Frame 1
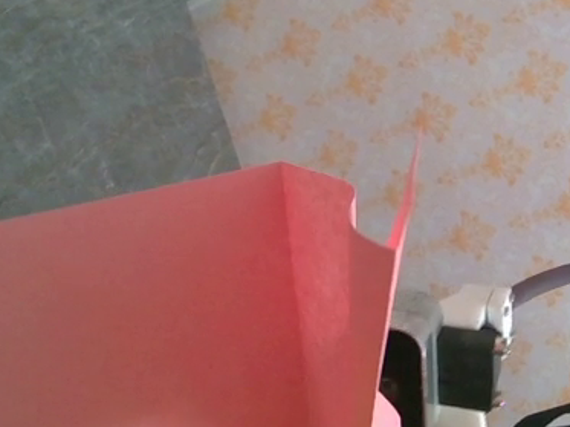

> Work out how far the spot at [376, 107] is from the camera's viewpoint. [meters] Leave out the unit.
0.710
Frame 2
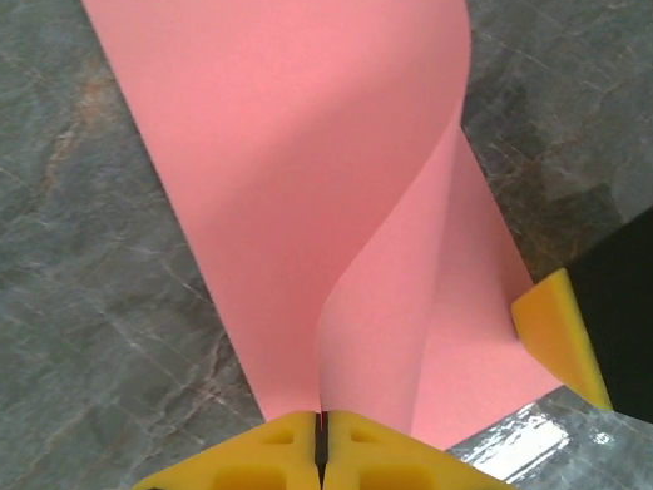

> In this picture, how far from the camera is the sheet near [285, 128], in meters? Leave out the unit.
0.150
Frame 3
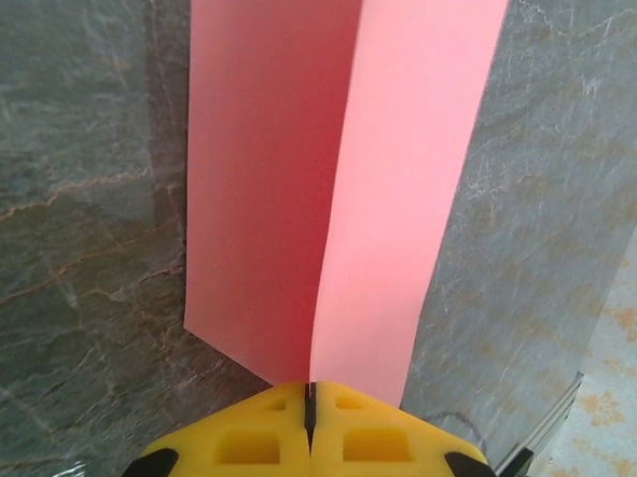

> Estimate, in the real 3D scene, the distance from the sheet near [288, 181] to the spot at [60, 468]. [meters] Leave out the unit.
0.075
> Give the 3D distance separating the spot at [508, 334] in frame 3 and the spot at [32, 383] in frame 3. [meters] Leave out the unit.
0.273
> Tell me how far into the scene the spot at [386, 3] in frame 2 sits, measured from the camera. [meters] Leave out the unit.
0.161
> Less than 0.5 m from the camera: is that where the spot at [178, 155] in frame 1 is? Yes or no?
no
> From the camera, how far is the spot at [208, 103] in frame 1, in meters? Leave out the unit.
0.701
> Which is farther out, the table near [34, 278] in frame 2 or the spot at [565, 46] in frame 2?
spot at [565, 46] in frame 2
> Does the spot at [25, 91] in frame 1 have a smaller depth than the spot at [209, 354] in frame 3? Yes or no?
no
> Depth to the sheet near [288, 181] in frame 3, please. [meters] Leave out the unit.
0.073
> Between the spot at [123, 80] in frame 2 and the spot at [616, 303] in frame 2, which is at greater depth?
spot at [123, 80] in frame 2
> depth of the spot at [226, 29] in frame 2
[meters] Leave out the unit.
0.151
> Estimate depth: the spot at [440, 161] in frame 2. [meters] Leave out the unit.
0.157
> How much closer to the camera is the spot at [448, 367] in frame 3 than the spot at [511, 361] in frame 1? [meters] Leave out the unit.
0.437
